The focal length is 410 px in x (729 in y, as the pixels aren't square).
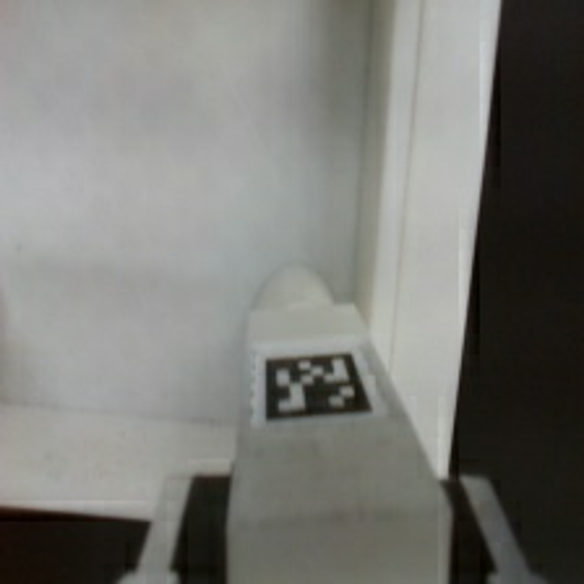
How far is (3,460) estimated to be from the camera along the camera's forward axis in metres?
0.13

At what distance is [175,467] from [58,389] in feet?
0.16

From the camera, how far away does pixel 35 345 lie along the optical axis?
141mm

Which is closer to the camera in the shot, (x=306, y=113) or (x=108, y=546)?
(x=306, y=113)

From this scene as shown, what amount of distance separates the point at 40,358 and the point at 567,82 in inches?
7.38

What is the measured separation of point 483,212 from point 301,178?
0.212 ft

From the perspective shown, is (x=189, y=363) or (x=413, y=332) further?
(x=189, y=363)

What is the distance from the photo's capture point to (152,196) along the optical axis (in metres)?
0.14

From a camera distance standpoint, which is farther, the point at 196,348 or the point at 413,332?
the point at 196,348

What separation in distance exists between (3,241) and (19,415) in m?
0.03

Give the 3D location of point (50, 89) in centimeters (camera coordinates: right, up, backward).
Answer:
(-7.7, 3.5, -12.9)

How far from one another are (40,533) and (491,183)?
17.8 centimetres

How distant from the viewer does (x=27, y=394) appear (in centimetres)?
14.4

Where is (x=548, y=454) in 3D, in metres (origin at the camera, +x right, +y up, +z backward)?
(0.099, -0.037, -0.161)

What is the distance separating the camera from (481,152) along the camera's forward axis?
113 mm

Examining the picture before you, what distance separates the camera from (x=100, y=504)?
123 mm

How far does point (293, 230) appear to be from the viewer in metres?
0.14

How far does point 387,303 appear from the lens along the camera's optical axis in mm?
119

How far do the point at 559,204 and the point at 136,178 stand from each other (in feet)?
0.48

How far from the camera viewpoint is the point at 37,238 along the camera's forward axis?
136mm

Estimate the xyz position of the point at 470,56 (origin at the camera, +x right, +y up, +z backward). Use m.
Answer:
(0.046, 0.034, -0.109)
